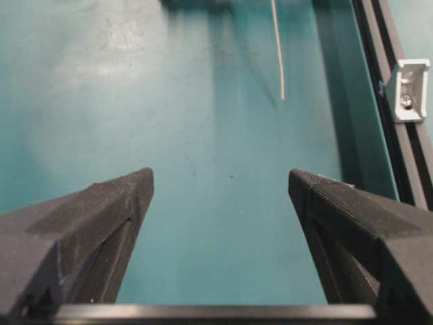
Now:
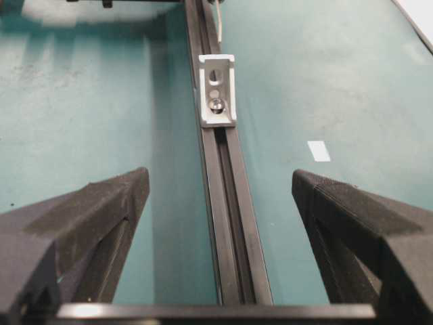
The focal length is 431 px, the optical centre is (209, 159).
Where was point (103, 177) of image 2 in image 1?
[298, 156]
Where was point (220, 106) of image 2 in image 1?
[409, 102]
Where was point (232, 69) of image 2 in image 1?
[426, 72]
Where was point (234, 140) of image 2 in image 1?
[423, 135]
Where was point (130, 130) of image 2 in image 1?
[312, 111]
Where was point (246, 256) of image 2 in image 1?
out of view
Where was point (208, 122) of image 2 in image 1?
[401, 118]
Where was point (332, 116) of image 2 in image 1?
out of view
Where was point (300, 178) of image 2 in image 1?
on the gripper
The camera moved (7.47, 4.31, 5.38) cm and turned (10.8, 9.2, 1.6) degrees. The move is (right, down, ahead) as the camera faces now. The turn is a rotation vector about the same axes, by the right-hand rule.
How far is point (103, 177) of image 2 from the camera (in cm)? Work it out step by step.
Same point in image 1: (298, 156)
Lens distortion: small
Corrected for the turn = (298, 156) rotated by (-10.8, -9.2, -1.6) degrees = (229, 236)
Shift in x = 229 - 103 = 126 px
Pixels from centre = 229 - 209 = 20 px
Depth = (focal length * move right - pixels from centre * move ahead) / shift = (431 * 7.47 - 20 * 5.38) / 126 = (3219.57 - 107.6) / 126 = 3111.97 / 126 = 24.7 cm
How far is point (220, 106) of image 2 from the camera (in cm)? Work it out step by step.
Same point in image 1: (409, 102)
Lens distortion: small
Corrected for the turn = (409, 102) rotated by (-10.8, -9.2, -1.6) degrees = (328, 180)
Shift in x = 328 - 220 = 108 px
Pixels from centre = 328 - 209 = 119 px
Depth = (focal length * move right - pixels from centre * move ahead) / shift = (431 * 7.47 - 119 * 5.38) / 108 = (3219.57 - 640.22) / 108 = 2579.35 / 108 = 23.9 cm
